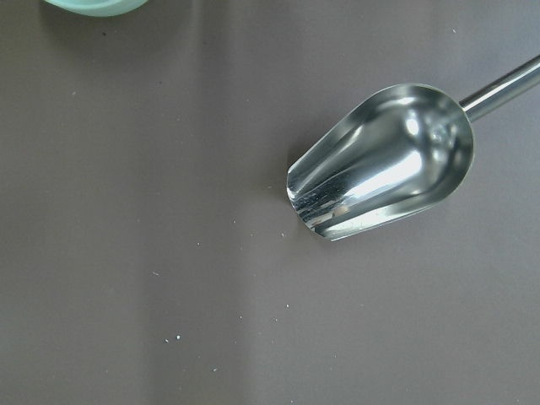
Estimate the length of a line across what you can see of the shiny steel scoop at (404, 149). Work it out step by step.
True size: about 18.4 cm
Opposite edges: (305, 224), (498, 78)
Apparent size = sqrt((498 - 305)^2 + (224 - 78)^2) = 242 px
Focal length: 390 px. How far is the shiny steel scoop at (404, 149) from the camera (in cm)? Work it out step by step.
Depth = focal length * true size / apparent size = 390 * 18.4 / 242 = 29.7 cm
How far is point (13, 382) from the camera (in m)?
0.360
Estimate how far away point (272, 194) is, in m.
0.343
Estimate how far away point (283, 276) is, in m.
0.346
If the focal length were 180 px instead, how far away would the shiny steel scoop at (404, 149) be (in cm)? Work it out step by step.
Depth = focal length * true size / apparent size = 180 * 18.4 / 242 = 13.7 cm
